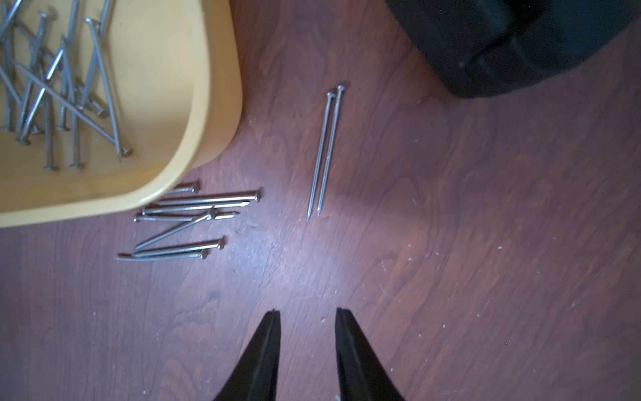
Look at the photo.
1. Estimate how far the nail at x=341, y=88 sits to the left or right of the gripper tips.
right 1.8 cm
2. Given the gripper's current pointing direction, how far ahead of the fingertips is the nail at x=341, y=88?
around 8.3 cm
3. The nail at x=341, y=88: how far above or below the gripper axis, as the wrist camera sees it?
up 8.2 cm
